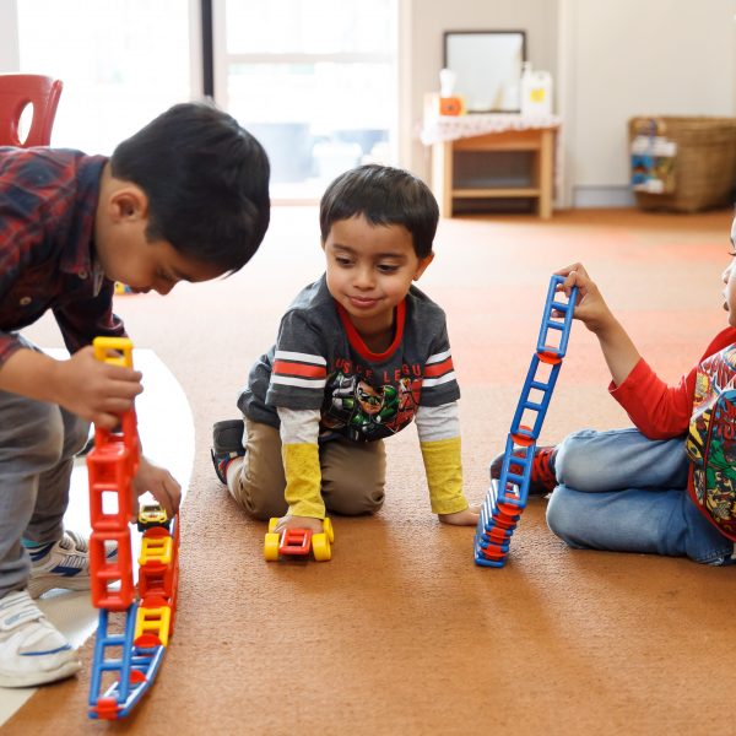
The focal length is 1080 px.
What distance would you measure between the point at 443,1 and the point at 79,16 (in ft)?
5.51

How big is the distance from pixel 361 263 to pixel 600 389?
2.76ft

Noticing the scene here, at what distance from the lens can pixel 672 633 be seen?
41.9 inches

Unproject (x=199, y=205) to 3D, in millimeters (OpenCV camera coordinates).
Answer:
(-140, -135, 892)

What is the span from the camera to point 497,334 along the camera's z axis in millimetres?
2455

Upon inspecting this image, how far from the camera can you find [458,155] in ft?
16.4

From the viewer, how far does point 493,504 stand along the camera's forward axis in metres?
1.22

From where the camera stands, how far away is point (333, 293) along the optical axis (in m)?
1.29

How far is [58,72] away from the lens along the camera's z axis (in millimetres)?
5043

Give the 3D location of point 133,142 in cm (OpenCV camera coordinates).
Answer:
(-20, -19, 91)

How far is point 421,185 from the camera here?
129cm

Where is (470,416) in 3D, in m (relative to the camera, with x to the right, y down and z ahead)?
(0.17, 0.08, 1.80)

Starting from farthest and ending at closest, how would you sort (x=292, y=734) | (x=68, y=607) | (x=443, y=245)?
1. (x=443, y=245)
2. (x=68, y=607)
3. (x=292, y=734)

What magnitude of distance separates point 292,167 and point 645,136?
1.68 meters

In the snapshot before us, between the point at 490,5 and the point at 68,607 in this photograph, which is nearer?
the point at 68,607

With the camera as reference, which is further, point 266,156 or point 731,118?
point 731,118

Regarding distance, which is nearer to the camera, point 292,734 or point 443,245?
point 292,734

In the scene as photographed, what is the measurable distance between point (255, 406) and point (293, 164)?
4.00 m

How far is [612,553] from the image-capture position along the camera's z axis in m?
1.27

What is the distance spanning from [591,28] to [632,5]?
8.0 inches

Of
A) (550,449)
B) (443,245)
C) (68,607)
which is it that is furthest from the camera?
(443,245)

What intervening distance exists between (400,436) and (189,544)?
515mm

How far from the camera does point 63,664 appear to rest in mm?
956
